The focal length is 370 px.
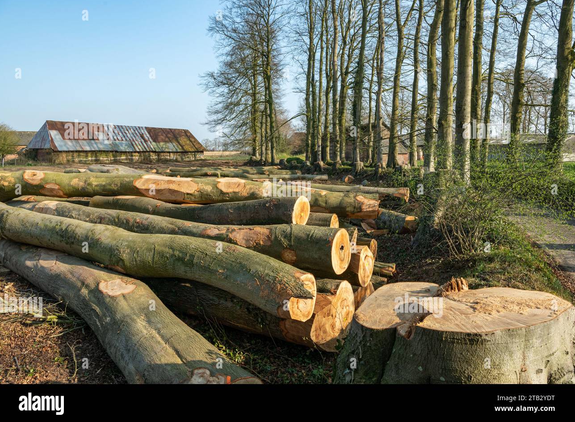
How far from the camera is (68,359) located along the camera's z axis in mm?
3783

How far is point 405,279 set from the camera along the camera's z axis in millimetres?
5911

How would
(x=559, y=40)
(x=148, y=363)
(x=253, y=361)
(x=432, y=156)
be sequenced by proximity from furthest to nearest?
(x=559, y=40) → (x=432, y=156) → (x=253, y=361) → (x=148, y=363)

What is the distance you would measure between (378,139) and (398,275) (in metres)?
6.96

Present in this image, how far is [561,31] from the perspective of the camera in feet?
37.1

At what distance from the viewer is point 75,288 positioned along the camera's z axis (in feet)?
14.4

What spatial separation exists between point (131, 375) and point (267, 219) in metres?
2.85

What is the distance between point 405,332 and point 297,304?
121 centimetres

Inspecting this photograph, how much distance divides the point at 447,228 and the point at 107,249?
16.9ft

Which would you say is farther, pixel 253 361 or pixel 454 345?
pixel 253 361

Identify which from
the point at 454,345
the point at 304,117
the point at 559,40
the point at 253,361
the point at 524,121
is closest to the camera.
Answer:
the point at 454,345

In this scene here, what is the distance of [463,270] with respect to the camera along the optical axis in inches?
214

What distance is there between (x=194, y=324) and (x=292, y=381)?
1.46 metres

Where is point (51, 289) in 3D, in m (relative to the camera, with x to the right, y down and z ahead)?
(-2.99, 1.00, 4.72)

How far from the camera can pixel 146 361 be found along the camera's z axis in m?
3.25

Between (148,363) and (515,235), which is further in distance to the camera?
(515,235)

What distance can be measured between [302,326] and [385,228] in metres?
4.98

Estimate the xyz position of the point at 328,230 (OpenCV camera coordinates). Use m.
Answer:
(0.48, 0.23, 4.38)

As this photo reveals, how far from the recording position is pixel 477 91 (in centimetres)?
1369

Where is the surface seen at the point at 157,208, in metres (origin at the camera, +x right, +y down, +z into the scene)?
(-2.28, -0.05, 6.52)

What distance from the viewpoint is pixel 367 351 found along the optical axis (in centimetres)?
275

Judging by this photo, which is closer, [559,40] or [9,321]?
[9,321]

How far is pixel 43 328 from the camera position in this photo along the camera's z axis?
13.9ft
